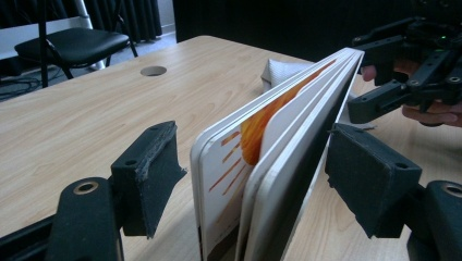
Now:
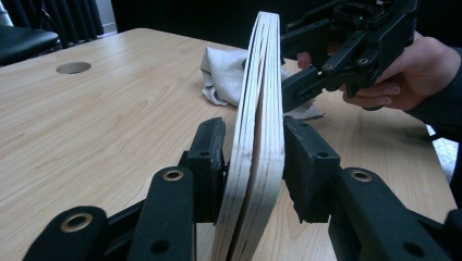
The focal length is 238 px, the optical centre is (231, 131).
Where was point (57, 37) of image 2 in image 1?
[127, 39]
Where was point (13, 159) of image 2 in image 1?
[120, 142]
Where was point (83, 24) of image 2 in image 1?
[145, 26]
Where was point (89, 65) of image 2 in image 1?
[165, 69]
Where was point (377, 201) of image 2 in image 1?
on the gripper
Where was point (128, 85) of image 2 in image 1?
[197, 88]
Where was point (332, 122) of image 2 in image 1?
[383, 135]
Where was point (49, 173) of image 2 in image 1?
hidden
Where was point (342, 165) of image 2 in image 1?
hidden
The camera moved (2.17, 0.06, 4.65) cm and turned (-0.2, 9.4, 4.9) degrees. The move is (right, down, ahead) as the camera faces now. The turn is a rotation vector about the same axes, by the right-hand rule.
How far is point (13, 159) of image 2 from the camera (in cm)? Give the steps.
Match in image 1: (120, 142)
Lens distortion: small
Without the rotation = (120, 142) rotated by (0.2, -9.4, -4.9) degrees = (70, 154)
Parallax in x = 70 − 13 = 57 px
Pixels from centre = 70 − 231 = -161 px
Depth = (focal length × move right − pixels from centre × move ahead) ÷ parallax = (238 × 2.17 − (-161) × 4.65) ÷ 57 = (516.46 − (-748.65)) ÷ 57 = 1265.11 ÷ 57 = 22.2 cm
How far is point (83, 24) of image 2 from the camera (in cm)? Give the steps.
Match in image 1: (145, 26)
Lens distortion: small
Without the rotation = (145, 26) rotated by (0.2, -9.4, -4.9) degrees = (88, 27)
Parallax in x = 88 − 83 = 5 px, too small to triangulate
Estimated depth ≈ 203.9 cm
